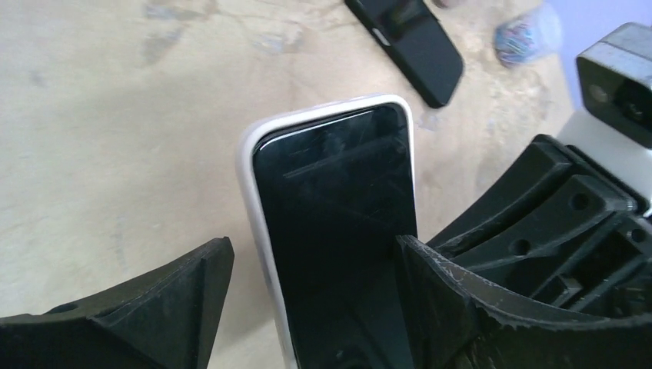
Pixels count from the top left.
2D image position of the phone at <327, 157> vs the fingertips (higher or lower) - Higher.
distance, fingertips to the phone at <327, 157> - 1.8in.
